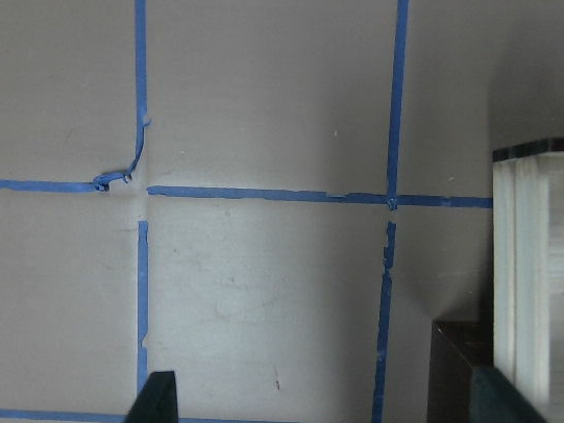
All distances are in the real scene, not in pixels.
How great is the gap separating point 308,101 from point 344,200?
100 mm

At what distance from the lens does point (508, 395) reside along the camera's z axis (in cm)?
12.5

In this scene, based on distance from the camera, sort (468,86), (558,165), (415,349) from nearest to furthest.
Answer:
(558,165), (468,86), (415,349)

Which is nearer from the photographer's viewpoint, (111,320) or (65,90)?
(65,90)

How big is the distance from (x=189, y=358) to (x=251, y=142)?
0.227 metres

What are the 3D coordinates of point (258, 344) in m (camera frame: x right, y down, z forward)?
(-0.024, 0.134, 0.486)

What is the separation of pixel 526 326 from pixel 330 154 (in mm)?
223

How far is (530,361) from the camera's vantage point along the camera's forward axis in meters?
0.320

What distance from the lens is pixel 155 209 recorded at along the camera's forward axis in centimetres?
46.9

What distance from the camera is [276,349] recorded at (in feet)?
1.596

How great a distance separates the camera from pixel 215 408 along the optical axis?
496 mm

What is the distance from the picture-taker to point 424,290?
476 mm

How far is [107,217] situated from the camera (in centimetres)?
47.1

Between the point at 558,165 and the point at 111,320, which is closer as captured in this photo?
the point at 558,165

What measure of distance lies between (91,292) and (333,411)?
0.272m

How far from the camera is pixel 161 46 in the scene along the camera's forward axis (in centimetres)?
44.8

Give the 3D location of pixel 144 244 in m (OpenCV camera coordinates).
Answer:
(-0.135, 0.032, 0.474)

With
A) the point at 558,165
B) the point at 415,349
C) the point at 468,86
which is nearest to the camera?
the point at 558,165

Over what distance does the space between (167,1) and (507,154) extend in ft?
1.059

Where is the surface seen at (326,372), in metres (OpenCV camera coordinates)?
(0.045, 0.163, 0.489)

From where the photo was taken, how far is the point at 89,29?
44.7 centimetres

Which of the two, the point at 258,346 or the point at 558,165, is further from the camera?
the point at 258,346

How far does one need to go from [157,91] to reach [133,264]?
170mm
